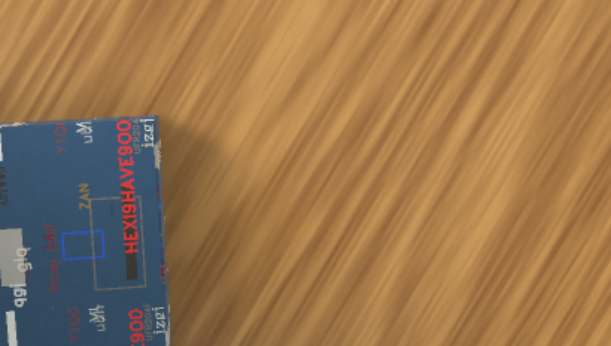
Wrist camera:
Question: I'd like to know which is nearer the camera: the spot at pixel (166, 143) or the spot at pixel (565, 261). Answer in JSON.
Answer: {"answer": "spot at pixel (166, 143)"}

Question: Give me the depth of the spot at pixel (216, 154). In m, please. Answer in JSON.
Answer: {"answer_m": 0.221}

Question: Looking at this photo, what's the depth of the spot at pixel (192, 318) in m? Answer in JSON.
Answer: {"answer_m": 0.227}

